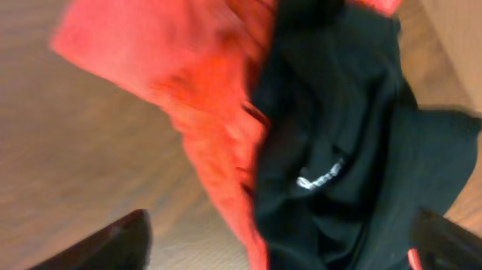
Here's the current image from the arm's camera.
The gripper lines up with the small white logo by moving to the right.
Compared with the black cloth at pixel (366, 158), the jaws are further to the left in the image.
